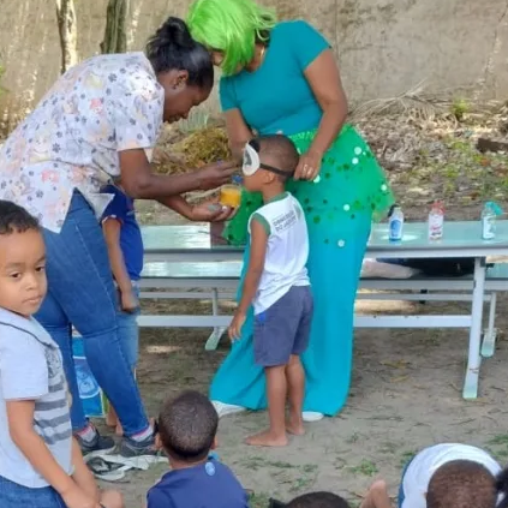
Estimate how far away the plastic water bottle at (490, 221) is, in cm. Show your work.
Edge pixels: (494, 201), (483, 240)
Actual size ≈ 18.4 cm
Apparent size = √((494 - 483)² + (240 - 201)²) = 41 px
Focal length ≈ 970 px
Distance from the camera = focal length · actual size / apparent size = 970 · 18.4 / 41 = 435.3 cm
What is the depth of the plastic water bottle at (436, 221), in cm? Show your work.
Edge pixels: (436, 200), (435, 241)
Actual size ≈ 18.8 cm
Apparent size = √((436 - 435)² + (241 - 200)²) = 41 px
Distance from the camera = focal length · actual size / apparent size = 970 · 18.8 / 41 = 444.8 cm
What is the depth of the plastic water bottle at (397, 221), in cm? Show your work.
Edge pixels: (396, 205), (395, 242)
Actual size ≈ 17.9 cm
Apparent size = √((396 - 395)² + (242 - 205)²) = 37 px
Distance from the camera = focal length · actual size / apparent size = 970 · 17.9 / 37 = 469.3 cm
